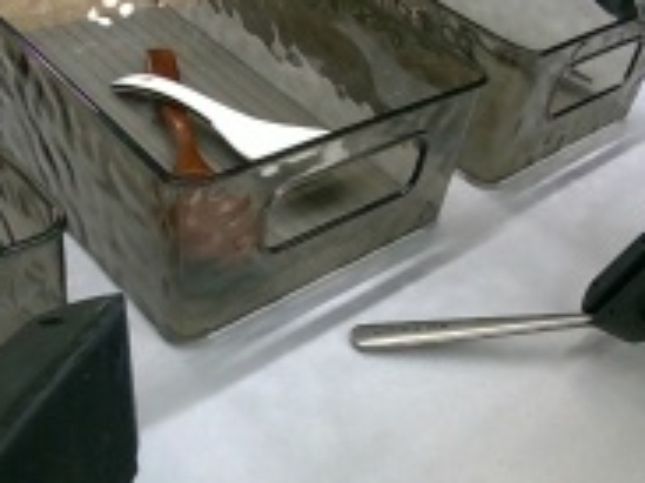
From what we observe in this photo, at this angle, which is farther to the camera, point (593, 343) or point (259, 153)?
point (259, 153)

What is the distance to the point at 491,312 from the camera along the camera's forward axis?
0.324m

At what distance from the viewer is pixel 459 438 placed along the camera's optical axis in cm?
27.1

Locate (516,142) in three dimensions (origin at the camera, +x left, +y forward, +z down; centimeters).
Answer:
(-9.7, 38.0, -4.9)

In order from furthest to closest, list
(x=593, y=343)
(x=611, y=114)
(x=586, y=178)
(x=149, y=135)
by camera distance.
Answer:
(x=611, y=114) > (x=586, y=178) > (x=149, y=135) > (x=593, y=343)

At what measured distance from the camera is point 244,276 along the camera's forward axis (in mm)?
282

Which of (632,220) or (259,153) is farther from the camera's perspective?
(632,220)

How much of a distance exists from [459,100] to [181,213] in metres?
0.128

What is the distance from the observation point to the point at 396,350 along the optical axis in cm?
29.8

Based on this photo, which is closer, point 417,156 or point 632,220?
point 417,156

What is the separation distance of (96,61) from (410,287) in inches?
8.64

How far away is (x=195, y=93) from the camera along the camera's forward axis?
383mm

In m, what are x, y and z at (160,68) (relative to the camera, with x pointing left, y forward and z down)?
(0.085, 0.415, -0.091)

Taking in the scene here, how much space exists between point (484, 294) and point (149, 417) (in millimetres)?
152

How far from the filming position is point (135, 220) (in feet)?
0.870

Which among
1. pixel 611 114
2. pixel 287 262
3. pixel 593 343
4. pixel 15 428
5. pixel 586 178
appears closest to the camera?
pixel 15 428

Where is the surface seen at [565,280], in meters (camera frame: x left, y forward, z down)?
(-0.112, 0.347, 0.018)

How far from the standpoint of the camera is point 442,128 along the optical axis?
312mm

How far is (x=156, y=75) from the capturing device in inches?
16.22

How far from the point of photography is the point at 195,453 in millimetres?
252

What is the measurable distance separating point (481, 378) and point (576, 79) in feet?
0.590

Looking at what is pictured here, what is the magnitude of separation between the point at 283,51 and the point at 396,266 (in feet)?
0.490

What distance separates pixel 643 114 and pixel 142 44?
310 millimetres
